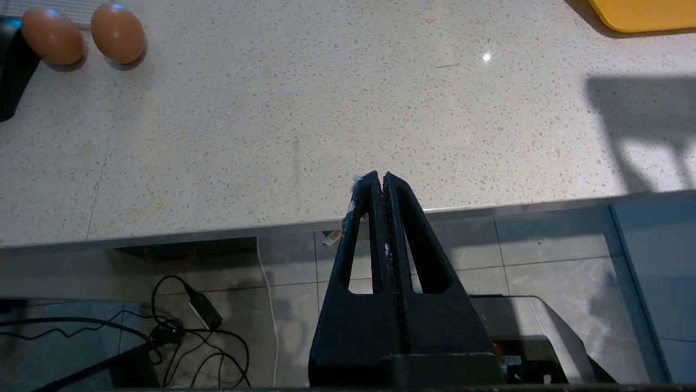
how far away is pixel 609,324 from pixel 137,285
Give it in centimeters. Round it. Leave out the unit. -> 155
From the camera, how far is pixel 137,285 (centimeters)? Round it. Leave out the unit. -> 116
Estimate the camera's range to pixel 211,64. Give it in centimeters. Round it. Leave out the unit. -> 38
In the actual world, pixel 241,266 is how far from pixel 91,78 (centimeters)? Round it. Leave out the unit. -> 93
